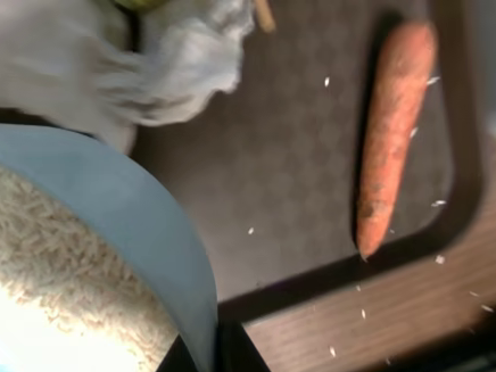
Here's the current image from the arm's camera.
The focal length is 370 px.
Width across the carrot @ (406, 57), please.
1: 23 millimetres 2: 35 millimetres
Answer:
1
how big is the carrot @ (406, 57) lengthwise
1: 187 millimetres 2: 118 millimetres
Answer:
2
The brown tray @ (255, 164) is how far from the camera?
1: 1531 millimetres 2: 789 millimetres 3: 407 millimetres 4: 210 millimetres
Answer:
4
How far is the carrot @ (406, 57) from where the picture was taken?
1: 186 millimetres 2: 77 millimetres 3: 120 millimetres
Answer:
1
